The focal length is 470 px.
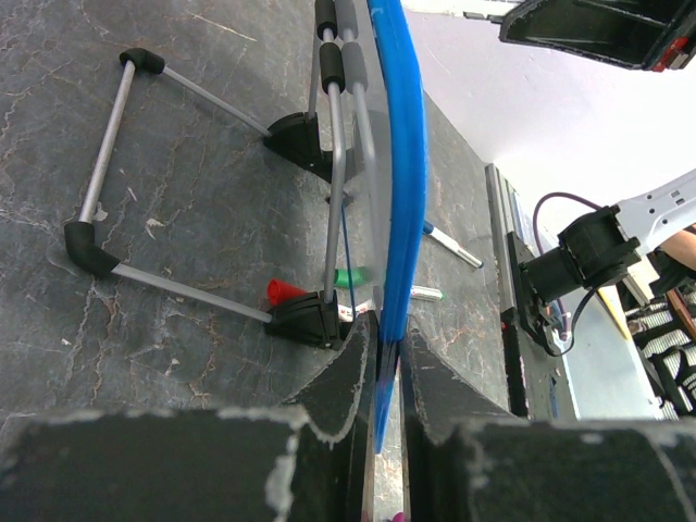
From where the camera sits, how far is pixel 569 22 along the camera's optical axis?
0.716 ft

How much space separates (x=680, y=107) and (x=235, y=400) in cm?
86.8

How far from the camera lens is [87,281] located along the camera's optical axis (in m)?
0.205

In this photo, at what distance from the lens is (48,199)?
0.211 metres

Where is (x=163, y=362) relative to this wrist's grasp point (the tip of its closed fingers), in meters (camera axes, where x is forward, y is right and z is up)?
(0.062, -0.092, -0.025)

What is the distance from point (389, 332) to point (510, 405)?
1.262ft

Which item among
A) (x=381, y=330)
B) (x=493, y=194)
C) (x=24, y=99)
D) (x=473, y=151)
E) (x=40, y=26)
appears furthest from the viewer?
(x=473, y=151)

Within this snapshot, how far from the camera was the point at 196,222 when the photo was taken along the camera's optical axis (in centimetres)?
26.3

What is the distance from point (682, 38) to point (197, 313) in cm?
27.5

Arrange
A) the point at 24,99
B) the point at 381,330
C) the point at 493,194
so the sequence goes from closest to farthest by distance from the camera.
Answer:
the point at 381,330 < the point at 24,99 < the point at 493,194

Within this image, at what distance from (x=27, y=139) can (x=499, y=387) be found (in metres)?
0.392

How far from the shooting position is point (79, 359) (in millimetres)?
188

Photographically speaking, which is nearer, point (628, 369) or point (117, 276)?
point (117, 276)

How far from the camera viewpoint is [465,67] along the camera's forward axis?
0.753 meters

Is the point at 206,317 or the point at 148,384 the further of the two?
the point at 206,317

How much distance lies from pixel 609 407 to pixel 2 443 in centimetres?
71.1

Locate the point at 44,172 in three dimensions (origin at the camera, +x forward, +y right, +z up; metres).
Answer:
(0.216, -0.130, 0.038)

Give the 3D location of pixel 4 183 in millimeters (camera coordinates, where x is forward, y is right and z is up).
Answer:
(201, -135, 31)

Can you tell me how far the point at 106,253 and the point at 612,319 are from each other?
1.025 m

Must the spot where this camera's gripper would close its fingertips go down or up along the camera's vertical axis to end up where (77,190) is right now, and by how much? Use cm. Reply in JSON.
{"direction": "up", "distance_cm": 5.0}

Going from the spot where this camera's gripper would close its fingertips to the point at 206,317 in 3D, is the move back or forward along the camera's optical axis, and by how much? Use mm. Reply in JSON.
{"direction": "forward", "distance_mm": 89}

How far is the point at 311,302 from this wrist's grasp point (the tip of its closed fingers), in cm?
11.5

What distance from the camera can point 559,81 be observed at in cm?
74.5

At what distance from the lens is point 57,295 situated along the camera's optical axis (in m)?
0.194

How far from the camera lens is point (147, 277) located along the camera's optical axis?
0.224 meters

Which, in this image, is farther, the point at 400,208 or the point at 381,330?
the point at 381,330

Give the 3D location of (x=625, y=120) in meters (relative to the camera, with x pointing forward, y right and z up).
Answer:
(0.770, 0.483, 0.246)
